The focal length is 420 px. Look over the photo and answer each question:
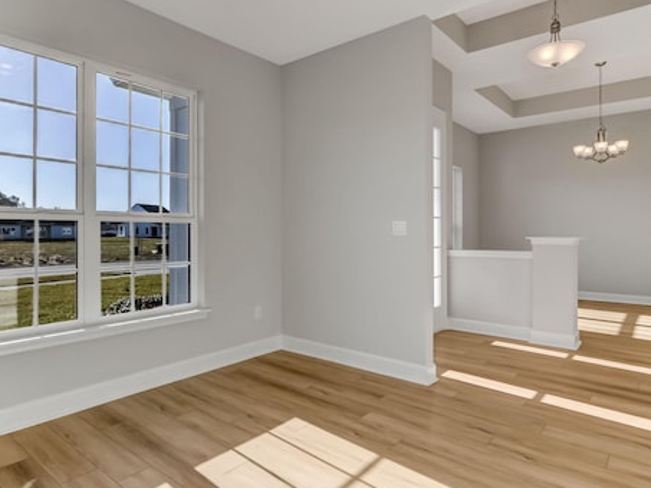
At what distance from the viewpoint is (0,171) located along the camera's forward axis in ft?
7.51

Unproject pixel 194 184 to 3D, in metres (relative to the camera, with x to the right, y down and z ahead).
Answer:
(-1.12, -0.51, 3.42)

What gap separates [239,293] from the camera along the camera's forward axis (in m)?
3.82

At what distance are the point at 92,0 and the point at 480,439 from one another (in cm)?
371

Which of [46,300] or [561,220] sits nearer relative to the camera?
[46,300]

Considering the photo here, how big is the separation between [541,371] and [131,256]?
3490mm

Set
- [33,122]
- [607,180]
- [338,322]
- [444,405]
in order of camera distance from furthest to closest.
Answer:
[607,180] → [338,322] → [444,405] → [33,122]

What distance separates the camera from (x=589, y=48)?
4457mm

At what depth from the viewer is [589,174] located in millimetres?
7496

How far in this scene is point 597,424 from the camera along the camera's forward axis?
2.81 metres

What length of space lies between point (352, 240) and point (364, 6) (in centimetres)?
187

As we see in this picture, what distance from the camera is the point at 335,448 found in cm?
235

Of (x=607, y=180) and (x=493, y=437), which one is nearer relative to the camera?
(x=493, y=437)

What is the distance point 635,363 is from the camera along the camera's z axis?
409 centimetres

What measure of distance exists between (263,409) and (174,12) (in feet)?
9.78

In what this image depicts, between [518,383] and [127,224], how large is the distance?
323cm

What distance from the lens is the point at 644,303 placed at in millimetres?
7148

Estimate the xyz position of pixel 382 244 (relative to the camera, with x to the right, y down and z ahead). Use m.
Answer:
(0.47, 0.00, 3.62)

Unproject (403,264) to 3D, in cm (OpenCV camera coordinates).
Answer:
(61, 16, 351)

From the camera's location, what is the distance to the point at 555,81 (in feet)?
20.0

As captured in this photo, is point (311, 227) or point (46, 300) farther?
point (311, 227)

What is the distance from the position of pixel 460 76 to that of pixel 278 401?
428cm

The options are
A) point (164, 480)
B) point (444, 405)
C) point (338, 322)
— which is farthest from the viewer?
point (338, 322)
